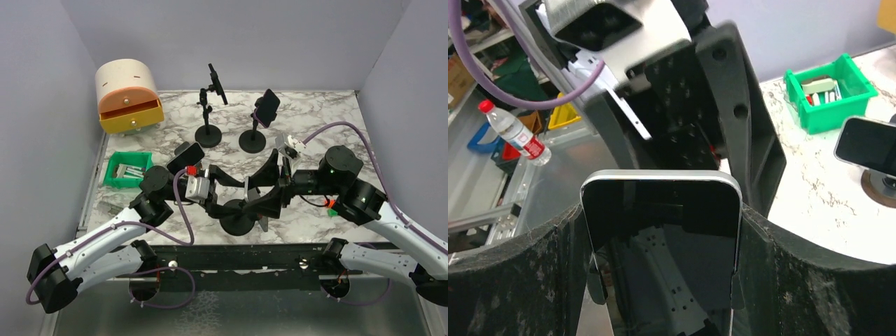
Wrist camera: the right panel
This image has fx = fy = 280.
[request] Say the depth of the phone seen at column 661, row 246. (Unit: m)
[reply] roughly 0.13 meters
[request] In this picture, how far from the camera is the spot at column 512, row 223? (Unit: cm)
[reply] roughly 73 centimeters
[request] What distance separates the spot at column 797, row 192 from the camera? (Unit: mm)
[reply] roughly 506 millimeters
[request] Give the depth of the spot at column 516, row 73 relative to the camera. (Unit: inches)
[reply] roughly 86 inches
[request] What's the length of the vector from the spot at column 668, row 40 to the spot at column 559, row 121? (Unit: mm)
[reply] roughly 2289 millimeters
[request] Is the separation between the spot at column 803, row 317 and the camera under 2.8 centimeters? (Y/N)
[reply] N
